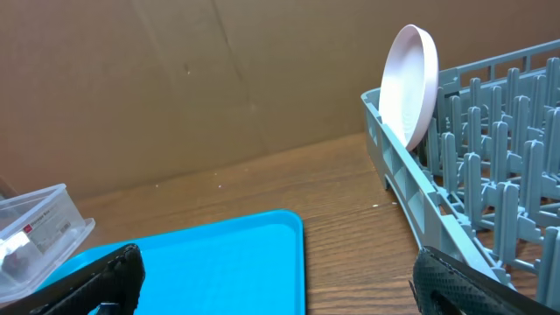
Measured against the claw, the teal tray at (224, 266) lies left.
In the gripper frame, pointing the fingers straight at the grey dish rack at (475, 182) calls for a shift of 191 millimetres to the right and 66 millimetres down.
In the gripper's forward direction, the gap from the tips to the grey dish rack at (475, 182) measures 168 millimetres.
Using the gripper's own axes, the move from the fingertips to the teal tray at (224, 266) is 71 millimetres to the left, 214 millimetres down and 205 millimetres forward.
